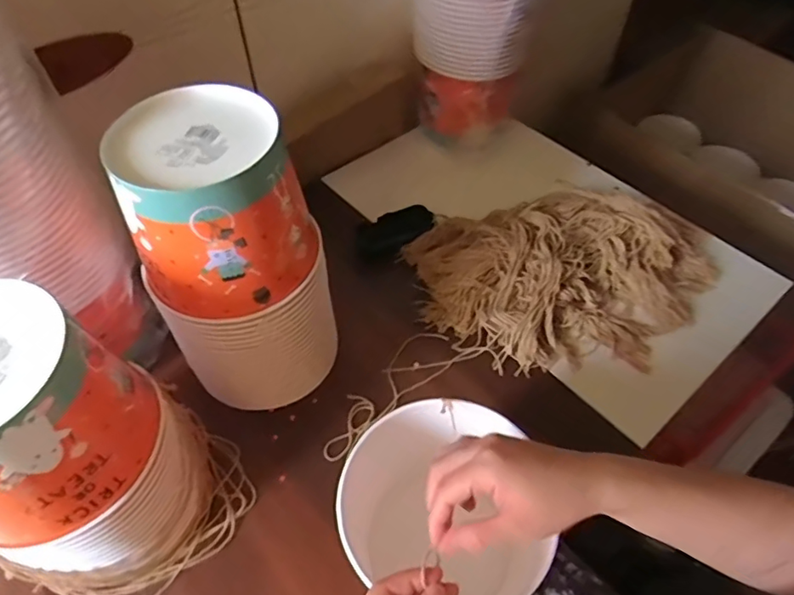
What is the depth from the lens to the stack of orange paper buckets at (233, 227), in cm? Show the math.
Opposite edges: (172, 88), (284, 405)
Physical span across the line of sight ≈ 31.8 cm
Span in pixels = √((284 − 172)² + (405 − 88)²) = 336 px
Focal length ≈ 550 px
Depth = focal length × physical span ÷ span in pixels = 550 × 31.8 ÷ 336 = 52.1 cm
